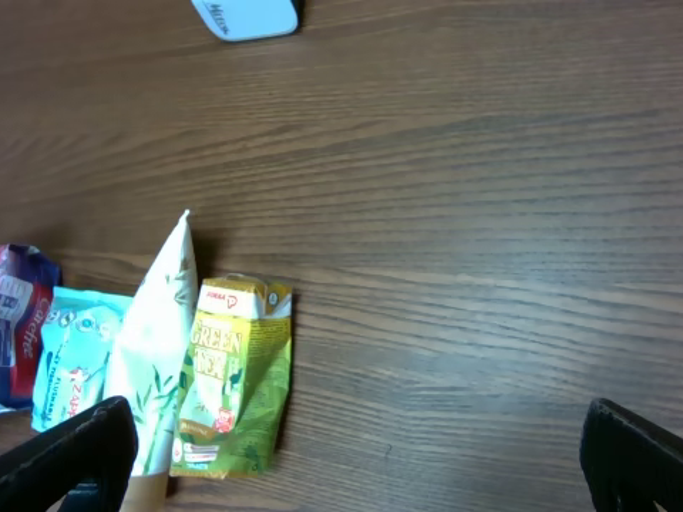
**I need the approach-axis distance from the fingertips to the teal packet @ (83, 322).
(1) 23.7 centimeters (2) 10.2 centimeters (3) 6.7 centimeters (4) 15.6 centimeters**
1

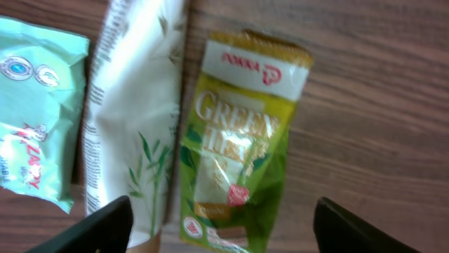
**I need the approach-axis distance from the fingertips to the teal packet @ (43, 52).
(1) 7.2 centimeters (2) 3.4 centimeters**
1

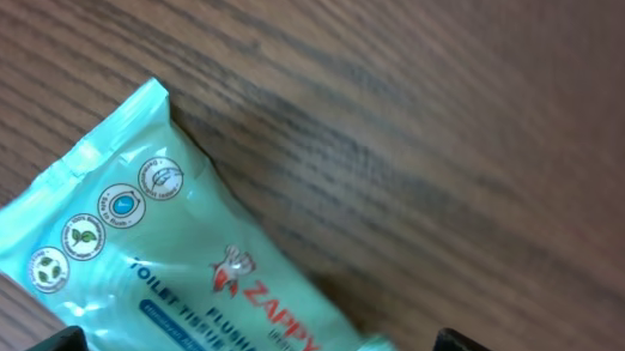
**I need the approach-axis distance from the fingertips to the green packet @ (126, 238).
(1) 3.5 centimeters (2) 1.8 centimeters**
1

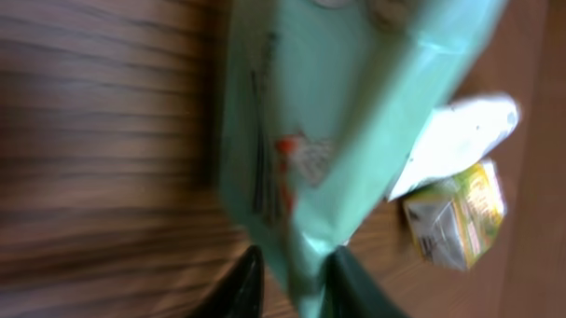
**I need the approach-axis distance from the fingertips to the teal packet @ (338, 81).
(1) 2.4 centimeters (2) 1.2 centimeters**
1

